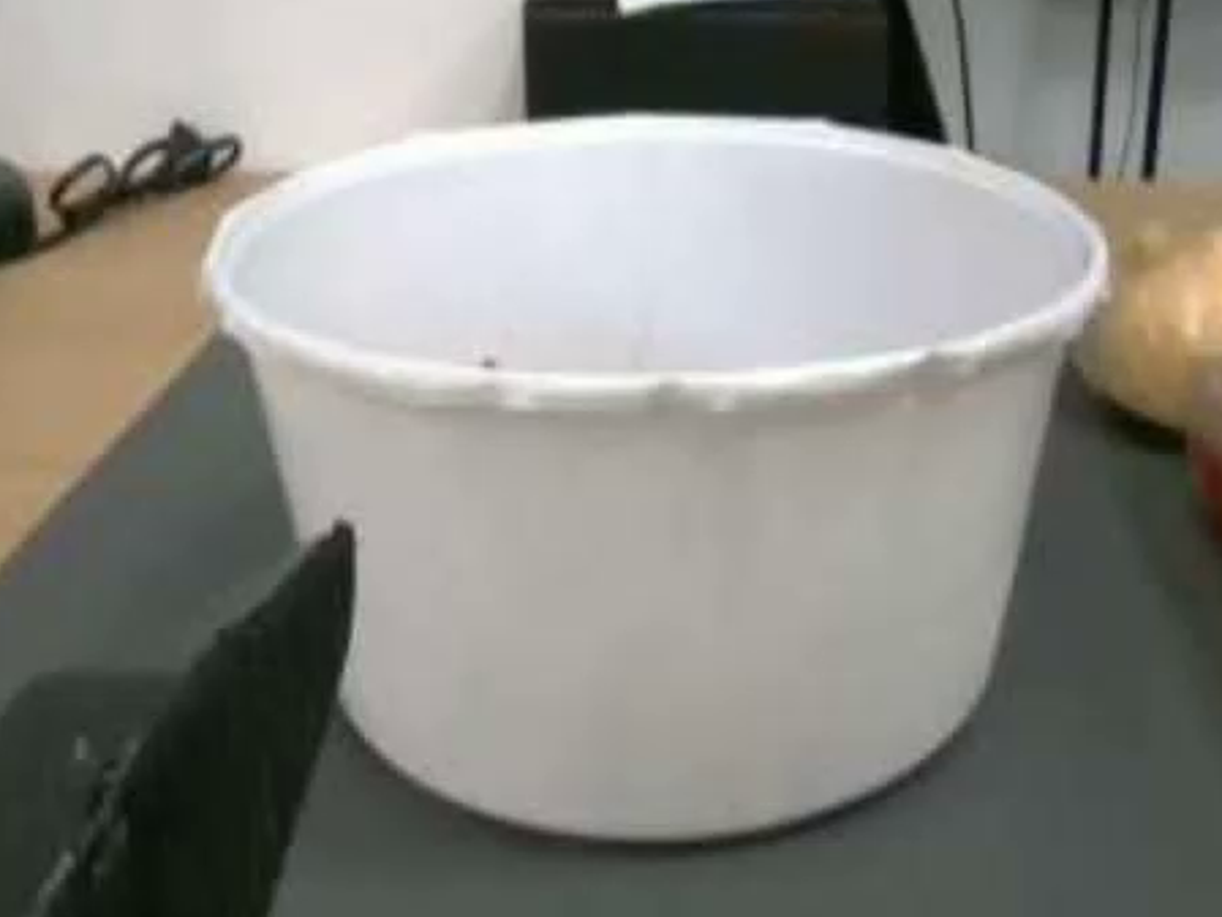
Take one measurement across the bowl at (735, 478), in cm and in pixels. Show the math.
Real span ≈ 17.8 cm
Edge pixels: (281, 478), (1035, 478)
Span in pixels = 1035 − 281 = 754 px
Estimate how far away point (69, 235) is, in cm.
71.7
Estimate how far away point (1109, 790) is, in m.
0.341
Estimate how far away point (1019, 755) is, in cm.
35.4
